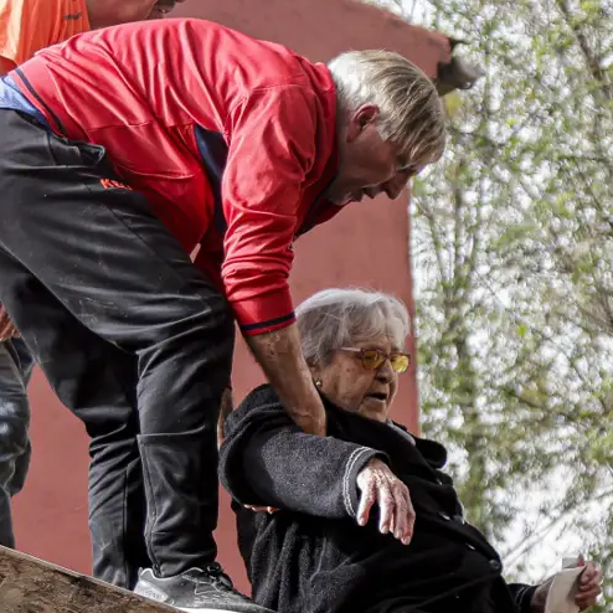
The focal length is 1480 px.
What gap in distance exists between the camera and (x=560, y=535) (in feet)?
28.7

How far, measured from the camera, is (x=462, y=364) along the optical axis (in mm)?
10338

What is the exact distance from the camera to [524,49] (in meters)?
9.73

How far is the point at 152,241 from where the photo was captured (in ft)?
9.86

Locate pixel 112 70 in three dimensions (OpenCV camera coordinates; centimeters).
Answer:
(-42, -51, 317)

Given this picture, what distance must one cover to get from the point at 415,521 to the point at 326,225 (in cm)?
410

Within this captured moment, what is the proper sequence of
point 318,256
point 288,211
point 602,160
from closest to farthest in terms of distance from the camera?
point 288,211
point 318,256
point 602,160

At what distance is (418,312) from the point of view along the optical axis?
11413 millimetres

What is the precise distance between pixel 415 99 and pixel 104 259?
2.40ft

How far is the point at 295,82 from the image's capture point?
3.07 m

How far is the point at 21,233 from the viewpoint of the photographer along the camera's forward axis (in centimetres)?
303

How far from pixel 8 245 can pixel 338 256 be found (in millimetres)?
4244

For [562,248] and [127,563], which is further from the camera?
[562,248]

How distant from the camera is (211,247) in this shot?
3295mm

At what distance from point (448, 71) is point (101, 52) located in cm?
468

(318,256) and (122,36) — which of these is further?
(318,256)

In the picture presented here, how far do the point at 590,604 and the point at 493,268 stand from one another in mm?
7161

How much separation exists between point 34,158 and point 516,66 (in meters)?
7.12

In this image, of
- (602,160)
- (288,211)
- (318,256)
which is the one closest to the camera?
(288,211)

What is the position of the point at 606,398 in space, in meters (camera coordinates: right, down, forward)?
(1.75, 0.54, 8.70)

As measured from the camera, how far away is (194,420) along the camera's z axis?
291cm

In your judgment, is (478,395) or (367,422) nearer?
(367,422)

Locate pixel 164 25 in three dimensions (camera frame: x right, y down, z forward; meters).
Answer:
(-0.31, -0.61, 3.24)
